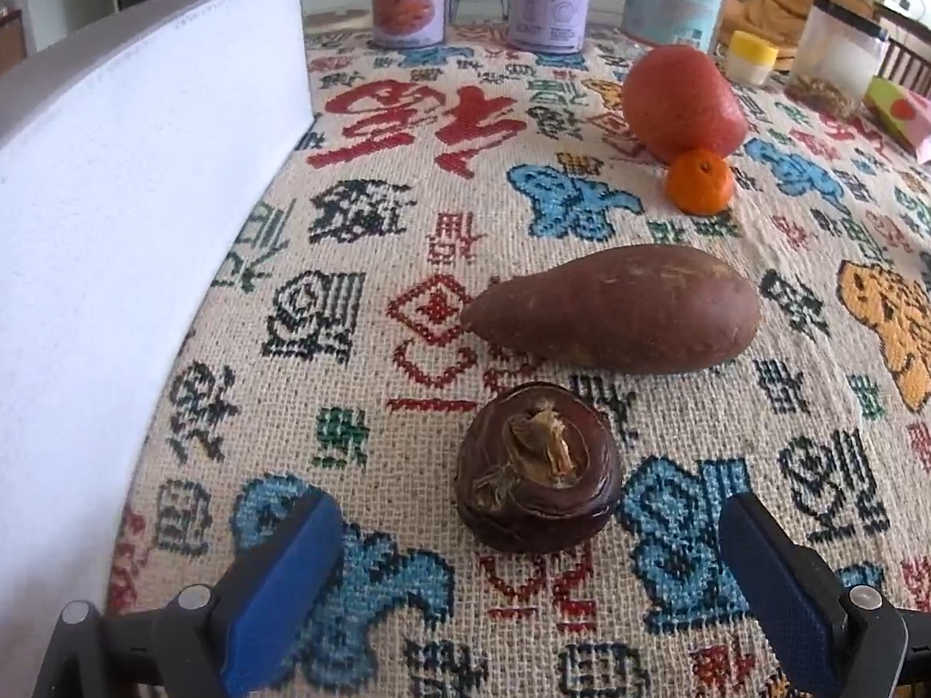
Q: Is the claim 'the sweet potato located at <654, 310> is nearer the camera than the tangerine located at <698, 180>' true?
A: yes
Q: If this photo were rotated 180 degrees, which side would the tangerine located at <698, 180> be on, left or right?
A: left
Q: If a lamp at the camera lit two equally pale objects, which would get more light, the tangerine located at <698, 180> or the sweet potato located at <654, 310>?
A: the sweet potato
